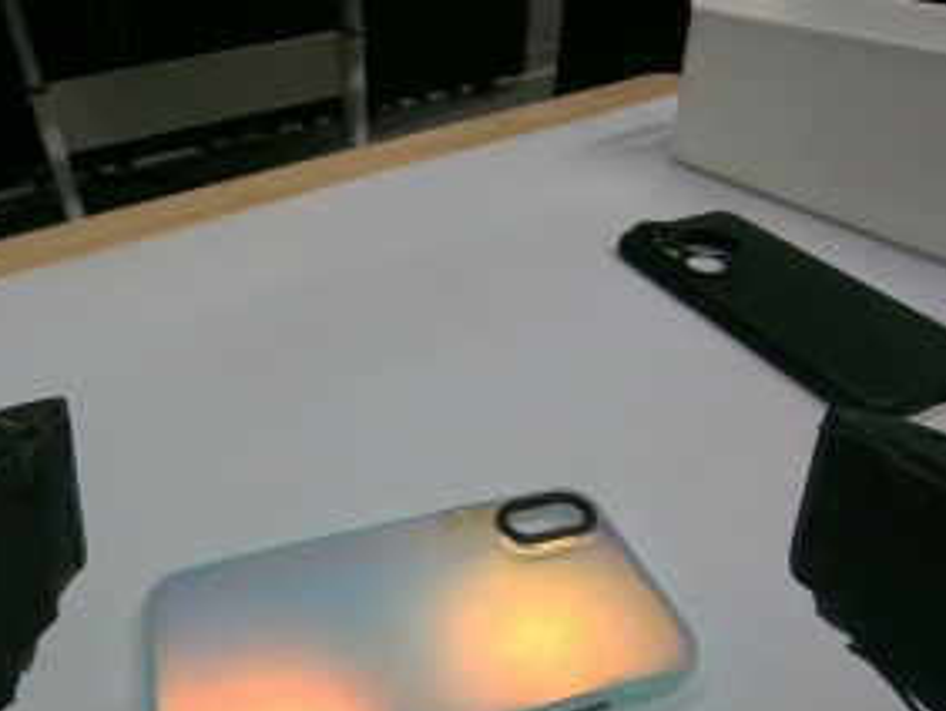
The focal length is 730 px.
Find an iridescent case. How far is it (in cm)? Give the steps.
Position in the image: (367, 652)
Edges: (152, 705), (656, 589)
Apparent size = sqrt((656 - 152)**2 + (705 - 589)**2) = 517 px
True size ~ 15.0 cm
Depth = focal length * true size / apparent size = 730 * 15.0 / 517 = 21.2 cm
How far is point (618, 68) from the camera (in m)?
1.42
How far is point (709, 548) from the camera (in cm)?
23.7
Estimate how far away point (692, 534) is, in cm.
24.1
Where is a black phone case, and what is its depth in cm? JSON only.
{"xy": [847, 340], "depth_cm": 30.8}
